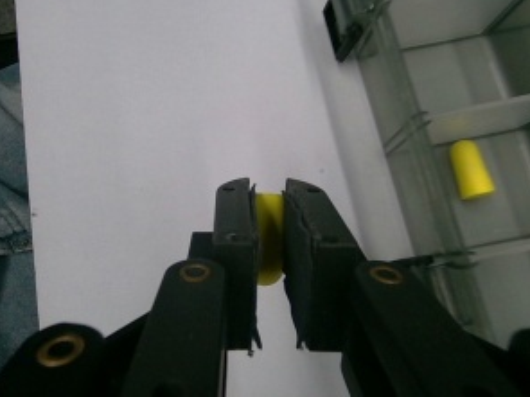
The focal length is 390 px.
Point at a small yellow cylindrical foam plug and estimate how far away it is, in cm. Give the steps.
Location: (270, 236)
Endpoints: (269, 193), (269, 284)
Size in the image = 284 - 193 = 91 px
Real size ~ 2.1 cm
Depth = focal length * real size / size in the image = 390 * 2.1 / 91 = 9.0 cm
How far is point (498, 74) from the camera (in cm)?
17.8
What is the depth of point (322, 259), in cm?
6.8
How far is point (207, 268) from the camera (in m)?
0.07
